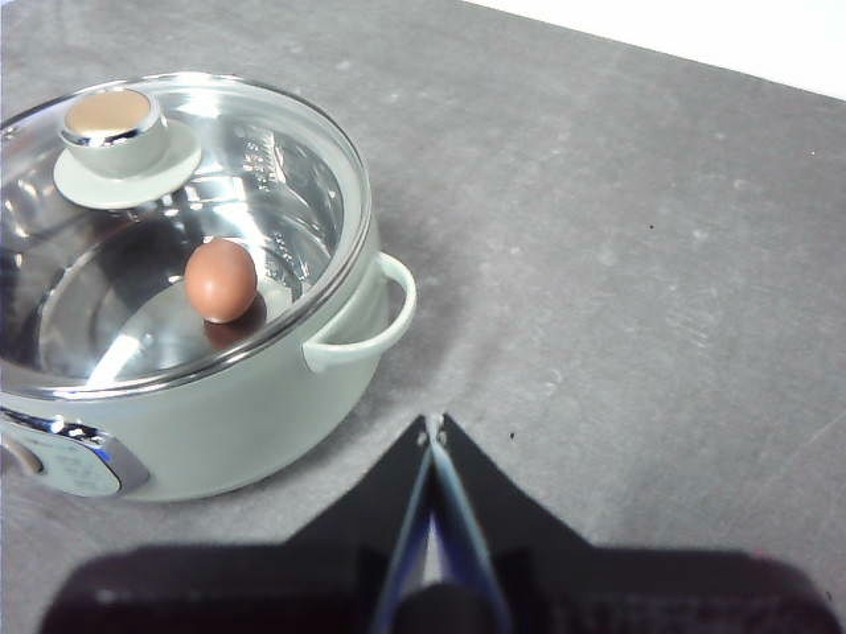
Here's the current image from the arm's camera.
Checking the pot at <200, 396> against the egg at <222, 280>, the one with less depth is the pot.
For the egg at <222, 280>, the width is 4.4 centimetres.
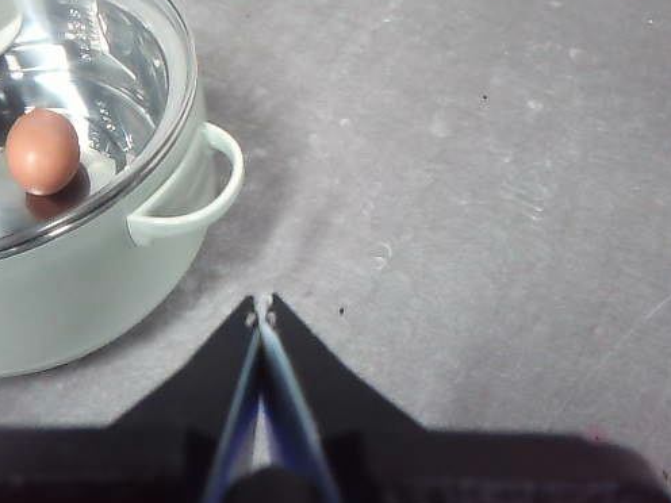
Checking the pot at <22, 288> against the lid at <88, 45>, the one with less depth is the pot.
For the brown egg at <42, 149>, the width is 4.4 centimetres.
